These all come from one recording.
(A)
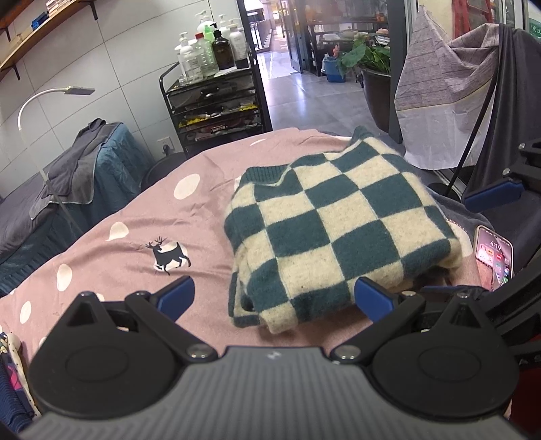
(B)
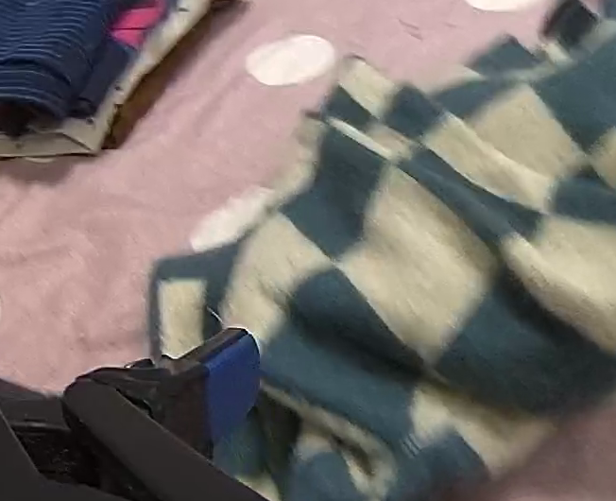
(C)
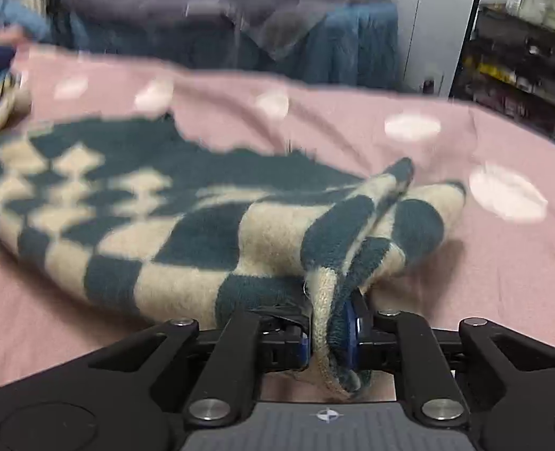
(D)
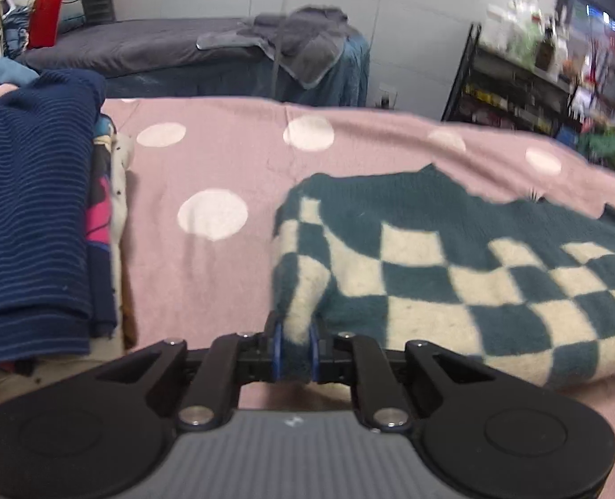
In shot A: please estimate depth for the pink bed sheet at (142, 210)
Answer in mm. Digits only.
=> 499
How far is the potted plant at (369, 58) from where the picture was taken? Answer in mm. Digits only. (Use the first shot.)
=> 1821
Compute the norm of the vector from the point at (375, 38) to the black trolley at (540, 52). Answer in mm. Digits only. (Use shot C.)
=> 541
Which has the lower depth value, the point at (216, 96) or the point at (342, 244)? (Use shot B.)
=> point at (342, 244)
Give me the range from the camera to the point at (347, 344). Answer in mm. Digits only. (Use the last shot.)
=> 104
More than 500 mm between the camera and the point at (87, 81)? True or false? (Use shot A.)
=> True.
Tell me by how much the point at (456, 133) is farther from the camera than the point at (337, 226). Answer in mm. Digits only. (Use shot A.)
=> 848
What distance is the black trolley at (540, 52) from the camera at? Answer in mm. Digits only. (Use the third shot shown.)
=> 638
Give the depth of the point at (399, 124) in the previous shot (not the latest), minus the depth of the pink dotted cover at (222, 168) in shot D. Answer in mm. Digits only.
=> 101
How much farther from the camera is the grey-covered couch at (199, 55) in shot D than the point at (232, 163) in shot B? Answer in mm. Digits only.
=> 300
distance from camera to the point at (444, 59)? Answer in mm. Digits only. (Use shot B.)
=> 485
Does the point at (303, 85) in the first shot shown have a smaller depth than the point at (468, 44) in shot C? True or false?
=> False.
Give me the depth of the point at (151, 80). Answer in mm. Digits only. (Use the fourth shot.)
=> 822
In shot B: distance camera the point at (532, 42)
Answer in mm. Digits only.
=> 476
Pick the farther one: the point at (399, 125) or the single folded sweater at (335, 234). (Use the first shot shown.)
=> point at (399, 125)
